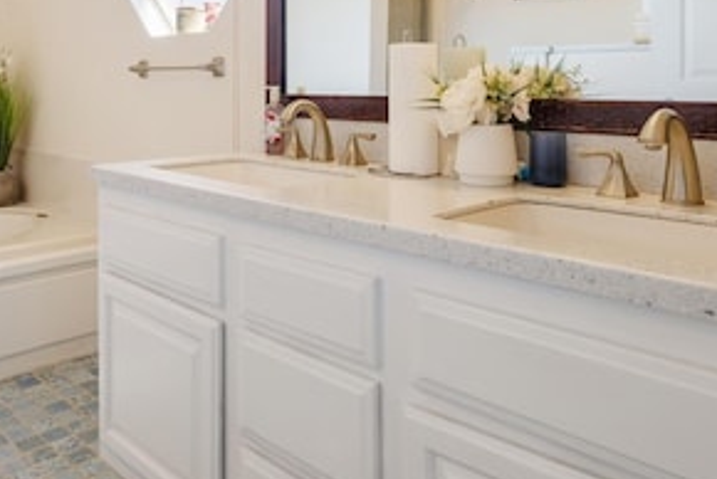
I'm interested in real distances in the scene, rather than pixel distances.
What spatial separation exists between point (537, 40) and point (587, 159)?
27 cm

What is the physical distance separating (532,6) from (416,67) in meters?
0.27

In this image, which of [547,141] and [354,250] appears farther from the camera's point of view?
[547,141]

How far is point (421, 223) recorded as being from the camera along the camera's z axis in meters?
1.04

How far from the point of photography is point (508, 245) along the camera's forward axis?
912mm

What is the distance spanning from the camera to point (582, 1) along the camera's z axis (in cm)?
141

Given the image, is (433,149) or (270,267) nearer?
(270,267)

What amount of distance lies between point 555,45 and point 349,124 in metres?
0.61

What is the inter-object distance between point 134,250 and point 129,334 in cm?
20

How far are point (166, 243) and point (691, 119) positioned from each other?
1.02 m

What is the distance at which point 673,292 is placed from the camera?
30.7 inches

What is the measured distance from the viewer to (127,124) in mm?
2622

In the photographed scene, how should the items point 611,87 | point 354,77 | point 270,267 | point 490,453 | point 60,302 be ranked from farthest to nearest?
point 60,302, point 354,77, point 611,87, point 270,267, point 490,453

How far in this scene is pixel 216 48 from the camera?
221 centimetres

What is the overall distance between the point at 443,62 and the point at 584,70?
308 millimetres

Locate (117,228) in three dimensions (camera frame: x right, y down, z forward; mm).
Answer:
(-561, -28, 1569)

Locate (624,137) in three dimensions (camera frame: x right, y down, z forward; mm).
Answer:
(512, -210, 1437)

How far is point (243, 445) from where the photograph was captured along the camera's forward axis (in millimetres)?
1334

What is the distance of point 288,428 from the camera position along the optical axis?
1230mm

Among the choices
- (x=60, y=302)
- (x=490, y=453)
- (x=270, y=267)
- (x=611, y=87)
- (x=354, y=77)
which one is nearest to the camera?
(x=490, y=453)

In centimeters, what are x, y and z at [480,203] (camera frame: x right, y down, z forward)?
(21, -7, 127)

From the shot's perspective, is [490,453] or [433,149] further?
[433,149]

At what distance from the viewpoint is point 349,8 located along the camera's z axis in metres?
1.84
